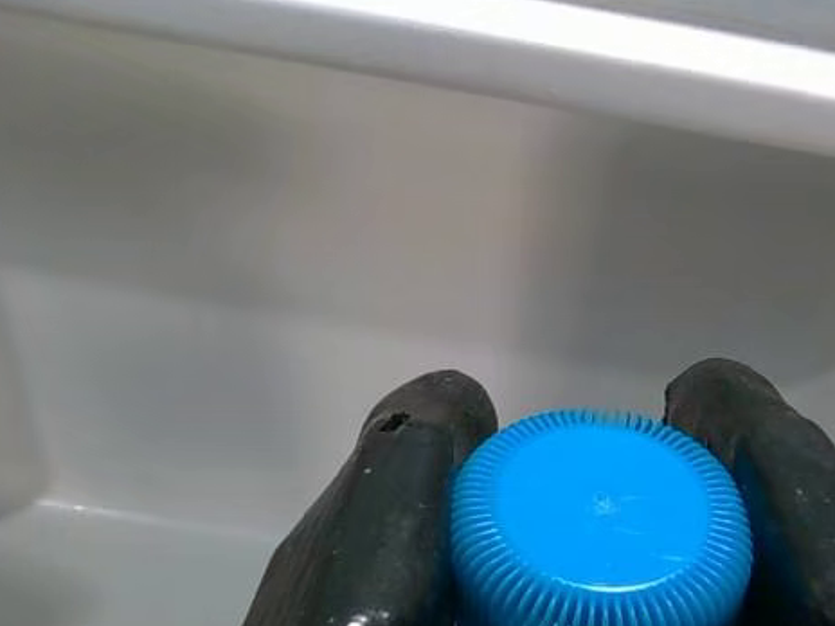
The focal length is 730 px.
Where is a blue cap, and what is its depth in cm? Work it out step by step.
Position in the image: (601, 542)
Endpoints: (456, 573), (747, 573)
Apparent size = 747 - 456 = 291 px
Physical size: about 2.6 cm
Depth = focal length * physical size / apparent size = 730 * 2.6 / 291 = 6.5 cm
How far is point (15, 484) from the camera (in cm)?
24.4
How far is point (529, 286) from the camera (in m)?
0.191
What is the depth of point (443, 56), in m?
0.121
